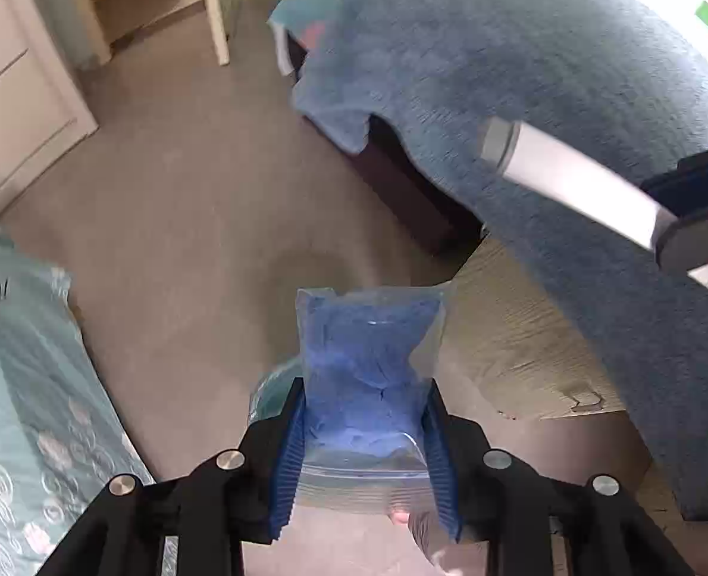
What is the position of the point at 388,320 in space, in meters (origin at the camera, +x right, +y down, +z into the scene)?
(0.010, 0.010, 0.112)

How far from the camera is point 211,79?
3.908 feet

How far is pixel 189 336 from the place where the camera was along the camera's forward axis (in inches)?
34.25

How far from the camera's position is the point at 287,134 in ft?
3.59

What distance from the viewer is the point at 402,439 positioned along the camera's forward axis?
0.11 m

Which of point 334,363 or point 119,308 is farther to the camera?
point 119,308

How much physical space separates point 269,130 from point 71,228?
755 mm

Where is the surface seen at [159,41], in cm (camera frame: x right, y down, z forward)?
(-97.1, -124.2, 133.0)

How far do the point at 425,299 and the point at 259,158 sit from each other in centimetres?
107.5

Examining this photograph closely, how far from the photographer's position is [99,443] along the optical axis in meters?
0.57

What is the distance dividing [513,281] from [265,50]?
1.38 metres

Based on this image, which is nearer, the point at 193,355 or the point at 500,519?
the point at 500,519

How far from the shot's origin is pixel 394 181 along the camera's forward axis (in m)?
0.89

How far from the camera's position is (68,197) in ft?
3.29

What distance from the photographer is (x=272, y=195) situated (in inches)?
39.94

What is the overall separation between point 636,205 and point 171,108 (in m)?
1.46

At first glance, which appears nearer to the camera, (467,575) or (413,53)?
(413,53)

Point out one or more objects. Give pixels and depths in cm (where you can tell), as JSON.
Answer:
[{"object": "grey-beige floor", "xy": [172, 220], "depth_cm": 97.9}, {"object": "clear plastic bag", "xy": [369, 363]}, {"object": "fluffy blue blanket", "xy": [570, 83]}]
